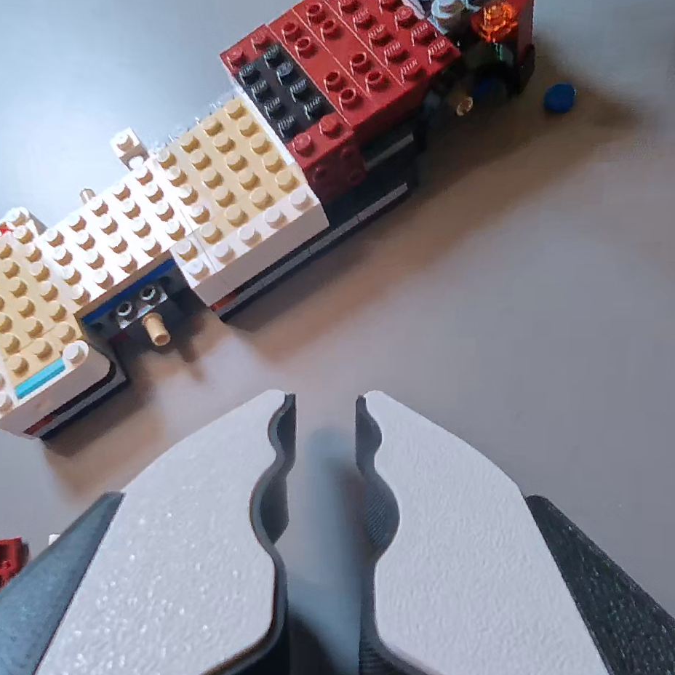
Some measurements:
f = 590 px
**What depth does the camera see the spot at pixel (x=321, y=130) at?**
159 millimetres

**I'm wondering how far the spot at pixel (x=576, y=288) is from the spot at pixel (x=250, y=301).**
88 millimetres

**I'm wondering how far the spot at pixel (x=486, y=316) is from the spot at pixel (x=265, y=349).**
61 millimetres

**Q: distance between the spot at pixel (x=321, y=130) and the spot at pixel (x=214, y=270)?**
44 millimetres

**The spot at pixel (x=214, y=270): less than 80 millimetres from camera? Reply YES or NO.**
NO

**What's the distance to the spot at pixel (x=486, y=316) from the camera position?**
155 millimetres

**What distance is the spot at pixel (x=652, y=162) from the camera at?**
163 millimetres

